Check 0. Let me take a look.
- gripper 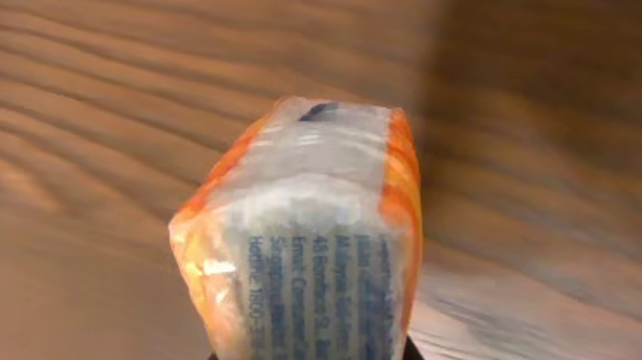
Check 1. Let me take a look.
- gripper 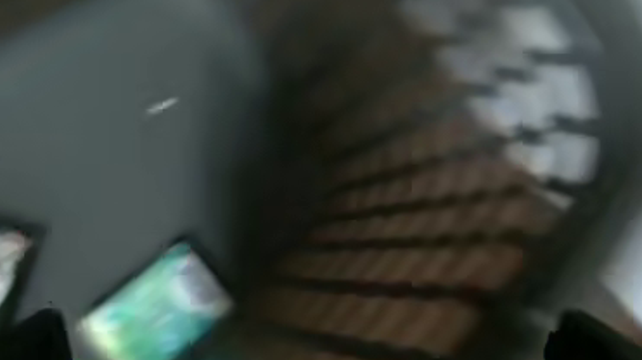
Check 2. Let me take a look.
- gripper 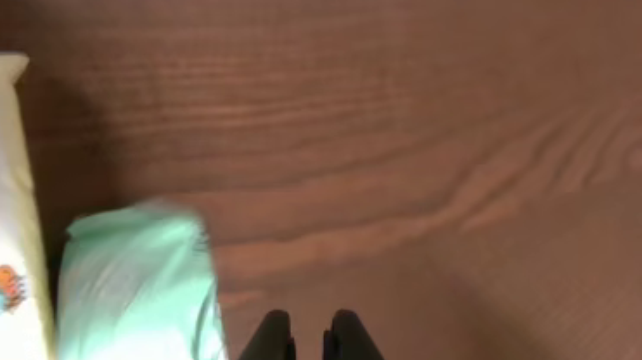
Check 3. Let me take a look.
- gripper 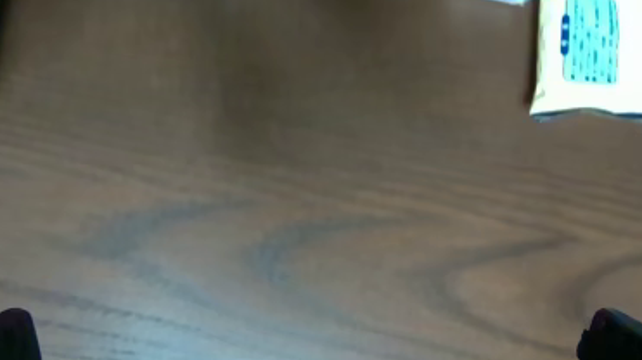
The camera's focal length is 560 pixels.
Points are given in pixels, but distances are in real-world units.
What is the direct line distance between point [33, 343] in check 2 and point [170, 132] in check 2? 108 millimetres.
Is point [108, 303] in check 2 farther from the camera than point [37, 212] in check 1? Nope.
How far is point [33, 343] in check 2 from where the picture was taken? 166 millimetres.
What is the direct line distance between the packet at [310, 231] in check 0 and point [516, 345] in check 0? 120 millimetres.
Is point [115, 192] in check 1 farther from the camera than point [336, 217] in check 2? Yep.
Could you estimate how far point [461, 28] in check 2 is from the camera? 396 millimetres.
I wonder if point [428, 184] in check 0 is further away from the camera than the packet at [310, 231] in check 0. Yep.
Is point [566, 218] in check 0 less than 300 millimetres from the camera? Yep.
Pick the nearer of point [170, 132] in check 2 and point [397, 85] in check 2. Point [170, 132] in check 2.
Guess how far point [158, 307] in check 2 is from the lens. 171 millimetres.
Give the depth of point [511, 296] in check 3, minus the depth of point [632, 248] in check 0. 224 millimetres.
